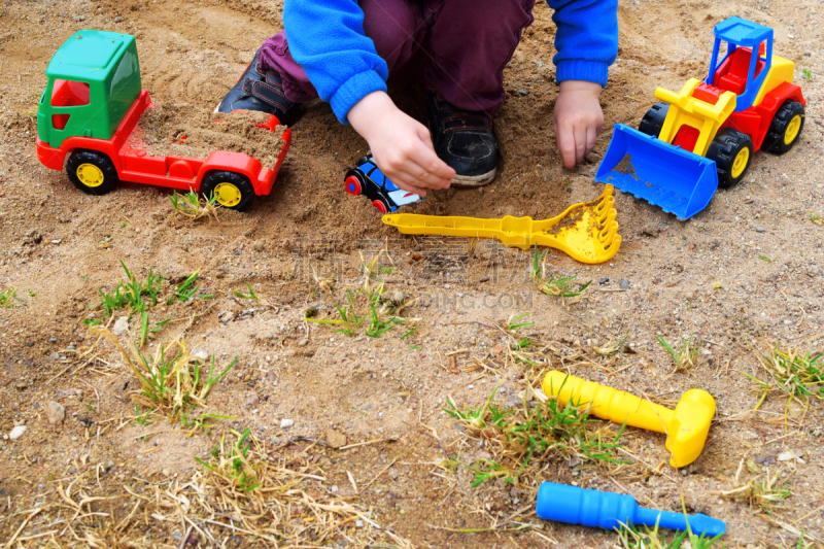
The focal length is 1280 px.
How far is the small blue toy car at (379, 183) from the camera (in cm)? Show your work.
Edges: (361, 158), (412, 203)
Actual size across the line of sight ≈ 7.6 cm
Apparent size = √((412 - 361)² + (203 - 158)²) = 68 px
Depth = focal length × actual size / apparent size = 1280 × 7.6 / 68 = 143.1 cm
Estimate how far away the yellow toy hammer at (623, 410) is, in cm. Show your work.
Edges: (542, 388), (715, 409)
Actual size across the line of sight ≈ 16.2 cm
Apparent size = √((715 - 542)² + (409 - 388)²) = 174 px
Depth = focal length × actual size / apparent size = 1280 × 16.2 / 174 = 119.2 cm
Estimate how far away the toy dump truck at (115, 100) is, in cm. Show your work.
Edges: (49, 62), (268, 193)
Actual size across the line of sight ≈ 28.0 cm
Apparent size = √((268 - 49)² + (193 - 62)²) = 255 px
Depth = focal length × actual size / apparent size = 1280 × 28.0 / 255 = 140.5 cm
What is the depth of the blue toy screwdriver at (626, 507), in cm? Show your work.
Edges: (536, 499), (725, 530)
Actual size across the line of sight ≈ 16.8 cm
Apparent size = √((725 - 536)² + (530 - 499)²) = 192 px
Depth = focal length × actual size / apparent size = 1280 × 16.8 / 192 = 112.0 cm
